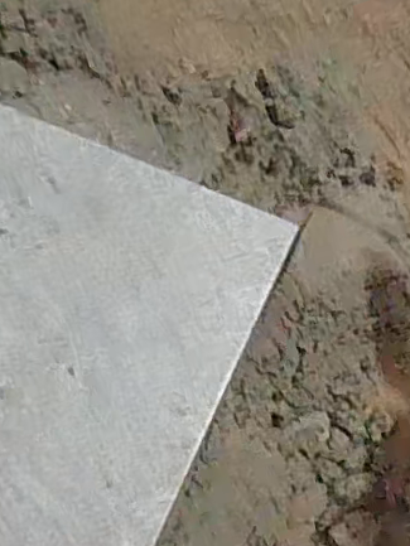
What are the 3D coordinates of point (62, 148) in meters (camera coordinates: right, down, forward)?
(-0.116, -0.100, 0.629)

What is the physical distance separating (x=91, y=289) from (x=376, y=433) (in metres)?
0.26

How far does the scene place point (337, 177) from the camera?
618mm

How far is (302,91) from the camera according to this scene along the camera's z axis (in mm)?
654

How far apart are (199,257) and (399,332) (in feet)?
0.58

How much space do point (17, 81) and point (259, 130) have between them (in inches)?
8.30

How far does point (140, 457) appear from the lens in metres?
0.51

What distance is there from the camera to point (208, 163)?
63.4cm

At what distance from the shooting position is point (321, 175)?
1.981ft

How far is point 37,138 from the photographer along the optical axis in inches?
24.96

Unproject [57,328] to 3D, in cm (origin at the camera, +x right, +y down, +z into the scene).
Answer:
(-11.1, 4.5, 55.4)

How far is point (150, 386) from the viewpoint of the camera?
0.53 meters

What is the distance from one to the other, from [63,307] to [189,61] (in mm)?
275

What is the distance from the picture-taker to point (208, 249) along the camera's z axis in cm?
57.8

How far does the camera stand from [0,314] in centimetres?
55.9

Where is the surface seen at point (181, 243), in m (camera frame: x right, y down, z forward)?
(-0.018, -0.021, 0.581)

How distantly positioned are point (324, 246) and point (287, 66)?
0.18m
